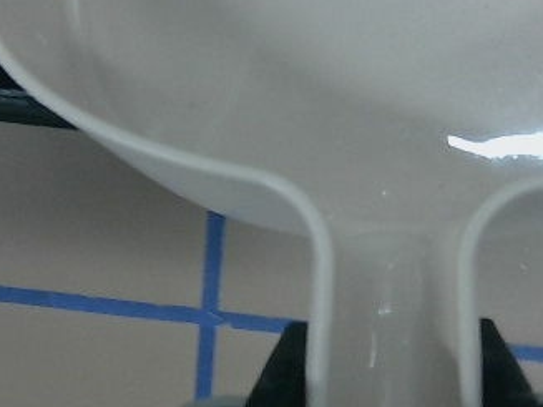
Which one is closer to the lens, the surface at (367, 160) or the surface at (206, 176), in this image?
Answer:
surface at (206, 176)
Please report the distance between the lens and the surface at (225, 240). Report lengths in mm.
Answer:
426
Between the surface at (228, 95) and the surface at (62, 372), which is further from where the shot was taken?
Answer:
surface at (62, 372)
